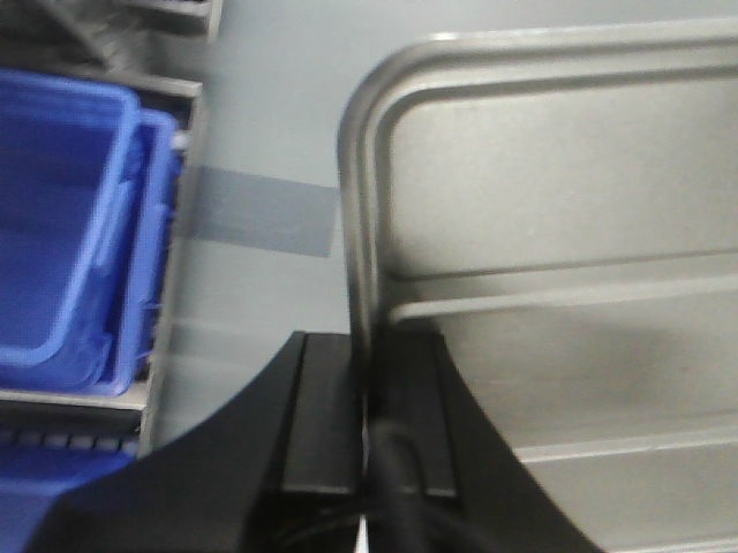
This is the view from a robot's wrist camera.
(1) In this photo, does point 419,241 lie less than 20 centimeters from the point the shot was taken from?
Solution: yes
(2) the depth at point 65,209?
Solution: It's roughly 84.3 centimeters from the lens.
(3) distance from camera to point 735,237?
Solution: It's roughly 12.6 centimeters from the lens.
